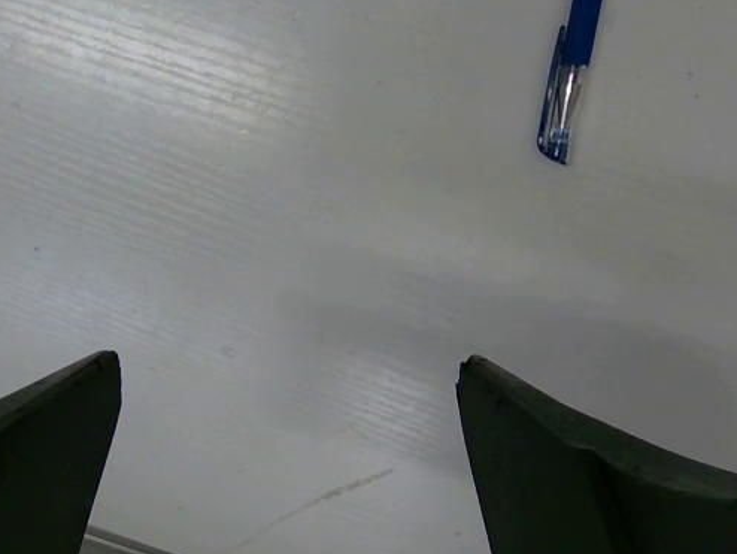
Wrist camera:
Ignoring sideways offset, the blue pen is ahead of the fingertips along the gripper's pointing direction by 13 centimeters.
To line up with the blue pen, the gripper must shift right.
